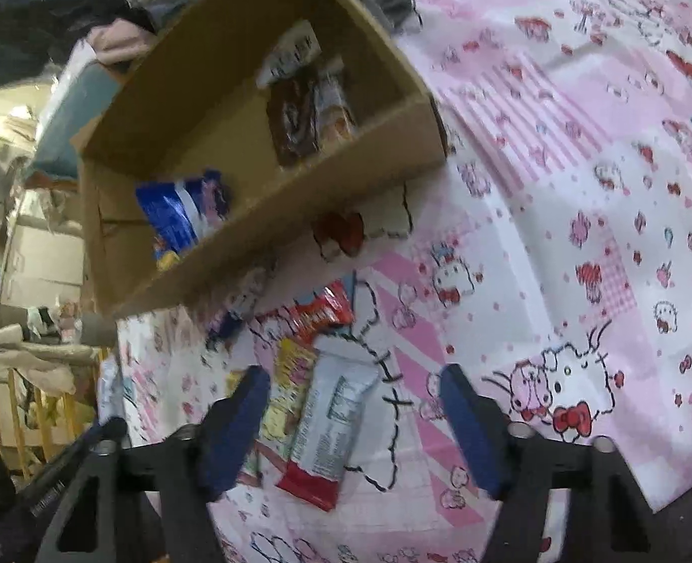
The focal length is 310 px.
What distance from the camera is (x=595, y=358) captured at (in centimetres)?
11.9

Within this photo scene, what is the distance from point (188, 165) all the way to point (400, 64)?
0.26 meters

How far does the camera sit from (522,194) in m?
0.15

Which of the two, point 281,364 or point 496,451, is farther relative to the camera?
point 281,364

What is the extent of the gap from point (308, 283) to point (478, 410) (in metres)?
0.16

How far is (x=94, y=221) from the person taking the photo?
218 mm

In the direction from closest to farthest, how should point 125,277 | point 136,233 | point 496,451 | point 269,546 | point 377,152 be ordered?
point 496,451 → point 377,152 → point 269,546 → point 125,277 → point 136,233

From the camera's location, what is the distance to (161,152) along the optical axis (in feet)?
0.94

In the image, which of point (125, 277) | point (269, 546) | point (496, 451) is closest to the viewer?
point (496, 451)

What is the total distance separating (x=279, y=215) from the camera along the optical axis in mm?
159

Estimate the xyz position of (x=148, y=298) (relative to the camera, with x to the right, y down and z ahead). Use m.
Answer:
(-0.145, 0.012, 0.194)

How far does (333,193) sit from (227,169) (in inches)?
5.65

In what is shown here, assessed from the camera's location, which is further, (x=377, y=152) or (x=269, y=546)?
(x=269, y=546)

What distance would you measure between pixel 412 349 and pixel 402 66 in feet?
0.47

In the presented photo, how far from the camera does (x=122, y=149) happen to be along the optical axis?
0.24 m

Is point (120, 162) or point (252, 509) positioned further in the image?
point (120, 162)

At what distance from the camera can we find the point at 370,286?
193 millimetres

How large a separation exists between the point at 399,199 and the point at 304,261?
0.08 meters

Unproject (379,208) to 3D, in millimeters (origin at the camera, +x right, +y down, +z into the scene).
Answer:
(22, -49, 202)

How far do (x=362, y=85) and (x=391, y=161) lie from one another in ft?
0.30

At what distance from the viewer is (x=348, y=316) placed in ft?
0.64

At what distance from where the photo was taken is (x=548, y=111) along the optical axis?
0.14 m

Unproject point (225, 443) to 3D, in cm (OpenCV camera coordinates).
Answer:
(-3.5, 4.6, 7.6)
